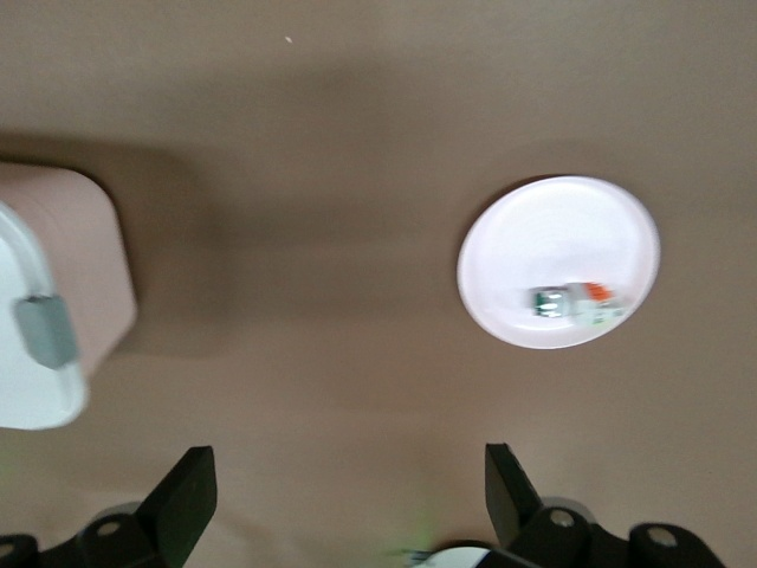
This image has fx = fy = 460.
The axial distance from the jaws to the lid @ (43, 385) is 23 cm.
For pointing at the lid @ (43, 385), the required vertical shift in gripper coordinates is down.
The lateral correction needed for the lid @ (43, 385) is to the left.
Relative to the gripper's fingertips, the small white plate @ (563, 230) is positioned 19 cm to the right, 8 cm up and 29 cm forward.
